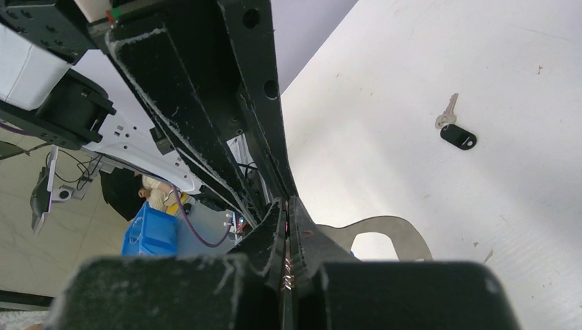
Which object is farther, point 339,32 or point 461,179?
point 339,32

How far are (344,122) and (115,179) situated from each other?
2.72 metres

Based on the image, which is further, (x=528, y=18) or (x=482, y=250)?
(x=528, y=18)

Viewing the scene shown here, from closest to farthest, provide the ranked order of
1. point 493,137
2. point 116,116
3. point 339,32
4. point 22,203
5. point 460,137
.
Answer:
point 493,137
point 460,137
point 116,116
point 339,32
point 22,203

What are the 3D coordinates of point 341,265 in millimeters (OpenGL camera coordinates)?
(6, -11, -33)

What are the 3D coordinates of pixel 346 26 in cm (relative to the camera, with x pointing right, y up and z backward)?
(13.0, 32.8, -68.7)

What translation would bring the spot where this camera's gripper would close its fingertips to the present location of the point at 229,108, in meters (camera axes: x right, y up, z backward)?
(-0.030, 0.048, -0.001)

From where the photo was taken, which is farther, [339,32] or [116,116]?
[339,32]

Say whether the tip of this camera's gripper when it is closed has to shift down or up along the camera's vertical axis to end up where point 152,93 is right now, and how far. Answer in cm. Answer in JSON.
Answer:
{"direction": "up", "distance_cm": 4.8}

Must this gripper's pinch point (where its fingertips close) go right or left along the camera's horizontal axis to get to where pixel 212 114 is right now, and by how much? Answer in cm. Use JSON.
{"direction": "left", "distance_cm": 3.8}

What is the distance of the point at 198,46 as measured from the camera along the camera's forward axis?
0.420ft

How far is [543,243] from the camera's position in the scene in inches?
10.22

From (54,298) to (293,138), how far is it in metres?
2.53

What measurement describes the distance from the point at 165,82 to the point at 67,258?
294.9cm

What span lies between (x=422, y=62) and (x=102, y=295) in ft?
1.69

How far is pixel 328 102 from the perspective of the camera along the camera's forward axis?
613mm

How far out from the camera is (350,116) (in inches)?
21.18

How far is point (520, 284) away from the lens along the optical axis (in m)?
0.26

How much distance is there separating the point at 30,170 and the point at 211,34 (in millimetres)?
3287

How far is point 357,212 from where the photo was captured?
0.43m

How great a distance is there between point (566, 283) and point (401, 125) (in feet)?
0.85

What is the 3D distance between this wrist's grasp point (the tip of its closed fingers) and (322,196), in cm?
36.0

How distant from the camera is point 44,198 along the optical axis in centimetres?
70.8

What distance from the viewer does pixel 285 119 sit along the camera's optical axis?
72.7 centimetres

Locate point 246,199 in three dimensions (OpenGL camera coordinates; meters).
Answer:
(-0.023, -0.017, -0.153)

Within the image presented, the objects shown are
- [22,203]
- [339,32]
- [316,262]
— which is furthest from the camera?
[22,203]

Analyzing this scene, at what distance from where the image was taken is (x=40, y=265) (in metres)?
2.22
